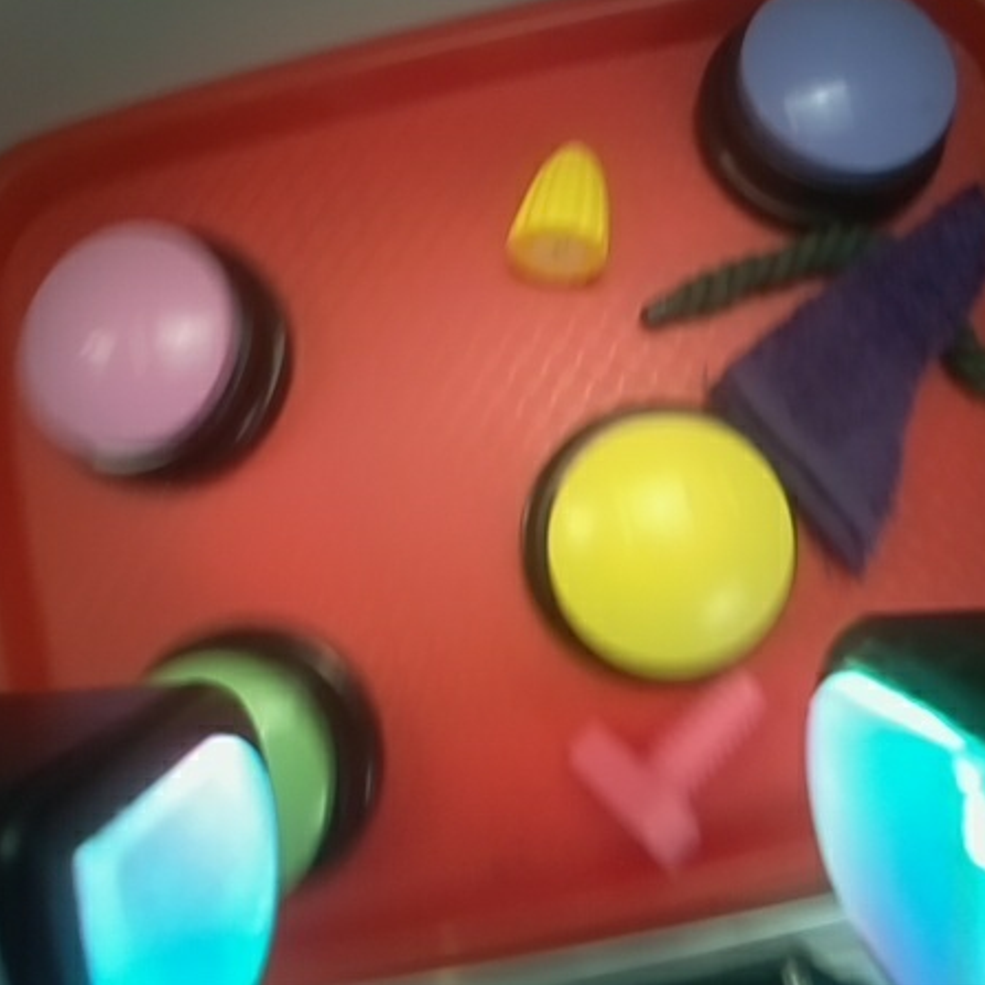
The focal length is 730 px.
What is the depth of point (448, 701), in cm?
23.4
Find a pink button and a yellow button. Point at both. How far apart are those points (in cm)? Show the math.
Pink button: at (128, 349), depth ≈ 21.7 cm
Yellow button: at (670, 538), depth ≈ 20.8 cm
Difference across the image ≈ 17.3 cm
Depth difference = 21.7 − 20.8 = 0.9 cm
Total distance = √(difference across the image² + depth difference²) = √(17.3² + 0.9²) = 17.3 cm
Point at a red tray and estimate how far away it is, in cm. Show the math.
Location: (369, 168)
Edges: (458, 22), (665, 922)
Span in pixels = √((665 − 458)² + (922 − 22)²) = 923 px
Real span ≈ 30.8 cm
Distance = focal length × real span ÷ span in pixels = 730 × 30.8 ÷ 923 = 24.4 cm
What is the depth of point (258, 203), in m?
0.257
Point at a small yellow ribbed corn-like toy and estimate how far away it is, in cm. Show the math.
Location: (558, 239)
Edges: (557, 153), (557, 283)
Span in pixels = 283 − 153 = 130 px
Real span ≈ 4.3 cm
Distance = focal length × real span ÷ span in pixels = 730 × 4.3 ÷ 130 = 24.1 cm
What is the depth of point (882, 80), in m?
0.223
